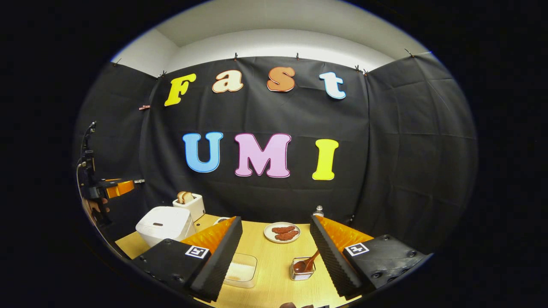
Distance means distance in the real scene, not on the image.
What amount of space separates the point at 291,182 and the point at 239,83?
34.48 inches

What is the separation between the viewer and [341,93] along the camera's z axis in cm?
83.9

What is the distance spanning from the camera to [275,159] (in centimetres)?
88.0

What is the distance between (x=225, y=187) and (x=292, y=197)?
18.48 inches

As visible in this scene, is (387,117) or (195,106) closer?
(387,117)

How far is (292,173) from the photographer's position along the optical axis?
88.3cm

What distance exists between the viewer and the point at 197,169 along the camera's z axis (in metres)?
0.88

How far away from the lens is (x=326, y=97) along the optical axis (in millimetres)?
845

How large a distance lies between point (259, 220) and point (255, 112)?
865 mm

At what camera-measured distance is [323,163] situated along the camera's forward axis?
87.6 cm

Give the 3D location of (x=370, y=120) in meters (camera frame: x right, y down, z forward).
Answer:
(0.745, -0.323, 0.851)

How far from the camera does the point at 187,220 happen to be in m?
0.47

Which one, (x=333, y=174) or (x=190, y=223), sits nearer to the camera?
(x=190, y=223)

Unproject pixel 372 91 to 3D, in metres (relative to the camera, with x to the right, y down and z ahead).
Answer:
(0.798, -0.607, 0.782)

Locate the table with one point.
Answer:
[274, 286]

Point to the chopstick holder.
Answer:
(302, 270)

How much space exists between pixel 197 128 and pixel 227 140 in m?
0.26

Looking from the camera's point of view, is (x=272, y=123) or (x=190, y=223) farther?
(x=272, y=123)

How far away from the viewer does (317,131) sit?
0.86m
